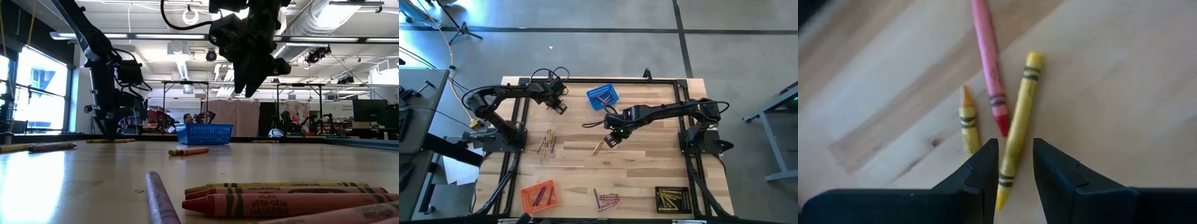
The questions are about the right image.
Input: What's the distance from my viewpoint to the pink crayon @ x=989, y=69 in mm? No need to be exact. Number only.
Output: 111
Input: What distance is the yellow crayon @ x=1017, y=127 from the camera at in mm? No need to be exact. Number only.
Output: 112
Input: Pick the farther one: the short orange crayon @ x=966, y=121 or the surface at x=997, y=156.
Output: short orange crayon @ x=966, y=121
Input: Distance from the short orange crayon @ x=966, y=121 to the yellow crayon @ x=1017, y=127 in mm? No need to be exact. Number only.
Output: 30
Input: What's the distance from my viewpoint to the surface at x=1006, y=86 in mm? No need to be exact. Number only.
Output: 115
